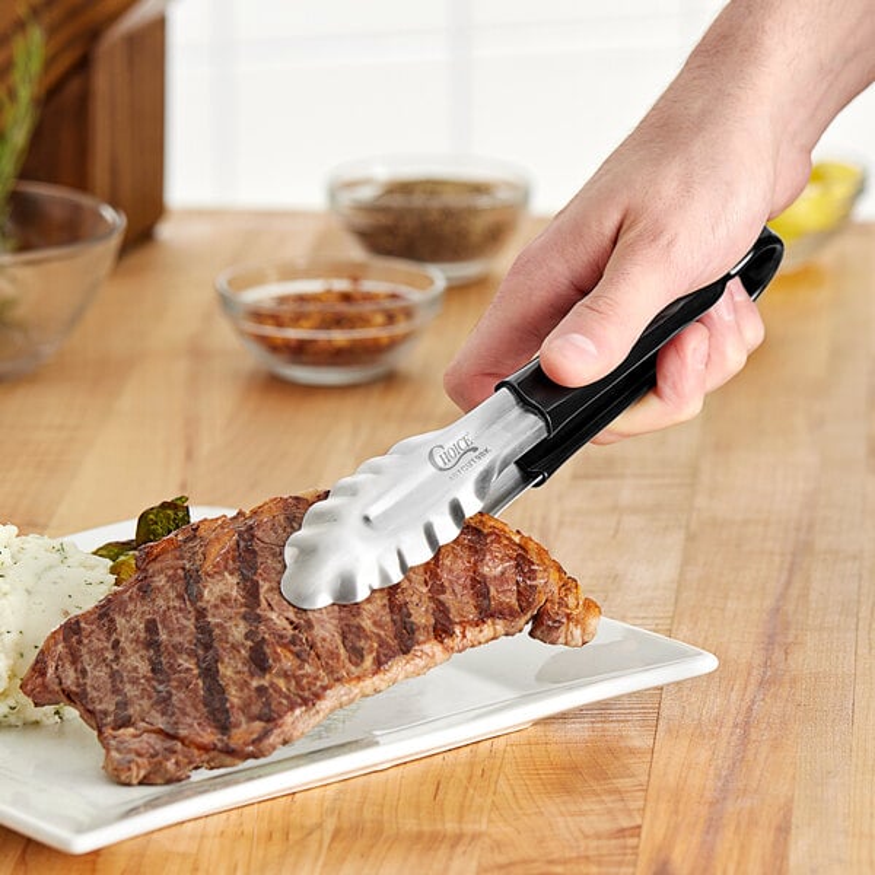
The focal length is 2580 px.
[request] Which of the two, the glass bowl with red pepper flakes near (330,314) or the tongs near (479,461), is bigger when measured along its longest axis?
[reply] the tongs
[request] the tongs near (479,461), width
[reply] approx. 3.5 centimeters
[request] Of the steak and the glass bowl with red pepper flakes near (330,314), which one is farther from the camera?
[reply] the glass bowl with red pepper flakes
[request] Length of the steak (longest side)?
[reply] approx. 20.0 centimeters
